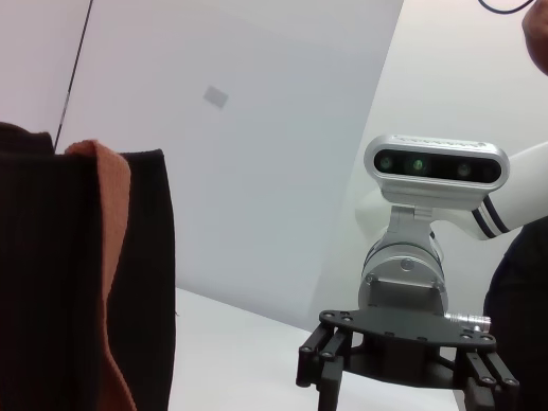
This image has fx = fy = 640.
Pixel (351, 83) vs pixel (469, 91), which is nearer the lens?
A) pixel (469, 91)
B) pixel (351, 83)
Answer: B)
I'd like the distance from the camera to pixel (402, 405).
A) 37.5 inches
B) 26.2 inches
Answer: B)
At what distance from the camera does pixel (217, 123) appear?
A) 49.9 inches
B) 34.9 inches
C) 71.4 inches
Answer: B)
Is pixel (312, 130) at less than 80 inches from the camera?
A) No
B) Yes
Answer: B)
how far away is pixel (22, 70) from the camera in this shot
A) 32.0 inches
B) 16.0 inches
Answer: A)
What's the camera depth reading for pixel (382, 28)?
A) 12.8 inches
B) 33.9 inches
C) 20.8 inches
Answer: B)
